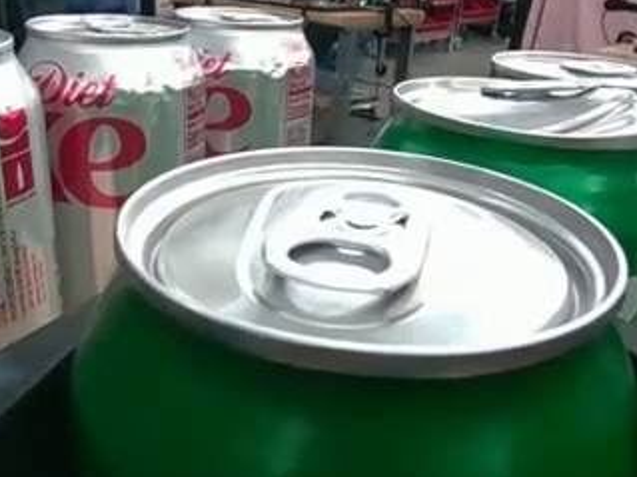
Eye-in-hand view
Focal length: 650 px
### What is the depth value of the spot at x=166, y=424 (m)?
~0.063 m

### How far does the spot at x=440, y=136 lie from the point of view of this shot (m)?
~0.126 m

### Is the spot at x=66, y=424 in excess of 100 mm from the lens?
no

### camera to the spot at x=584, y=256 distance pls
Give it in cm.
~8.0 cm

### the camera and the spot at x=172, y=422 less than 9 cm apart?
yes

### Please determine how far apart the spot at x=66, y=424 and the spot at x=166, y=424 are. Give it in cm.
~2.2 cm

